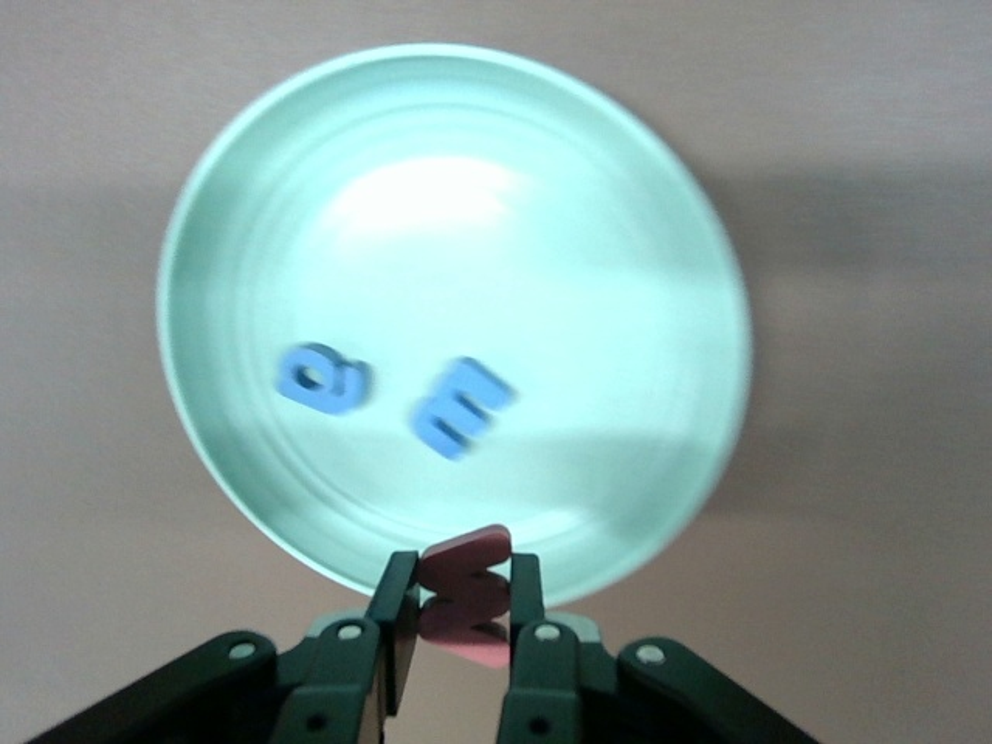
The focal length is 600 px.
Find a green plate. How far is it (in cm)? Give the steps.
Position in the image: (422, 208)
Opposite edges: (159, 304), (748, 338)
Apparent size = √((748 − 159)² + (338 − 304)²) = 590 px
True size ≈ 19.6 cm
Distance from the camera = focal length × true size ÷ apparent size = 600 × 19.6 ÷ 590 = 19.9 cm
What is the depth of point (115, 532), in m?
0.281
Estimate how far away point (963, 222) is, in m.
0.190
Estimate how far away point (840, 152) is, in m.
0.188
